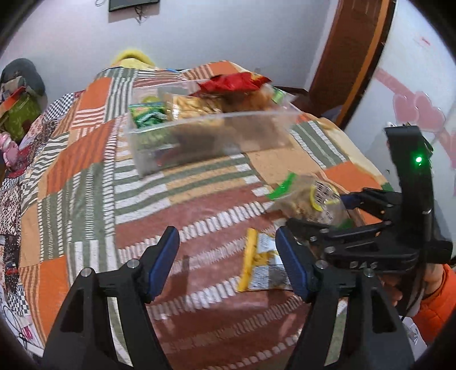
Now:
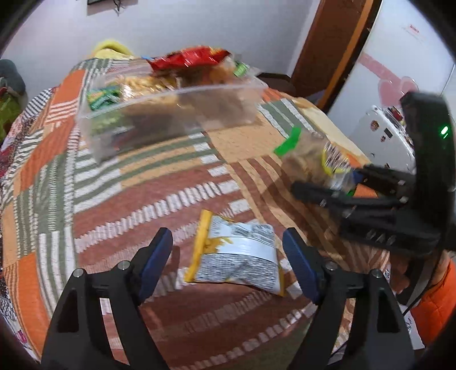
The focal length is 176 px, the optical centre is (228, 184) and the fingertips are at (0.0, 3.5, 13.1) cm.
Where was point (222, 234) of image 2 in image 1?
[270, 249]
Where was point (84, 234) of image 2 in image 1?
[131, 245]
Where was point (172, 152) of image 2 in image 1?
[217, 171]
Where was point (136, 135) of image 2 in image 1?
[179, 152]
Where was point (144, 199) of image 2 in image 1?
[195, 215]
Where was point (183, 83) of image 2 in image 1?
[224, 104]
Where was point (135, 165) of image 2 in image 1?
[182, 182]
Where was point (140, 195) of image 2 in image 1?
[191, 211]
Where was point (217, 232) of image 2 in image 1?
[266, 247]
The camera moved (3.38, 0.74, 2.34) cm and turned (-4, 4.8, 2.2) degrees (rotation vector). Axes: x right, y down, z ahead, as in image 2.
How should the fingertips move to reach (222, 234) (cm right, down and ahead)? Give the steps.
Match in image 1: (270, 249)
Lens distortion: too large to triangulate
Depth ≈ 13.5 cm
Right of the camera ≈ -0.5 cm
Down from the camera ≈ 4.0 cm
Offset = (right, down, depth) - fingertips = (-0.5, 4.0, 13.5) - (0.0, 3.5, 13.1) = (-0.5, 0.5, 0.4) cm
Between the fingers? yes
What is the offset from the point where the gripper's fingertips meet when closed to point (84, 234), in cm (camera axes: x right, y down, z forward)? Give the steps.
Match in image 1: (131, 245)
Lens distortion: too large to triangulate
Depth ≈ 13.4 cm
Right of the camera ≈ -15.3 cm
Down from the camera ≈ 5.4 cm
Offset = (right, down, depth) - fingertips = (-15.3, 5.4, 13.4) - (0.0, 3.5, 13.1) = (-15.3, 1.9, 0.3) cm
Between the fingers? no
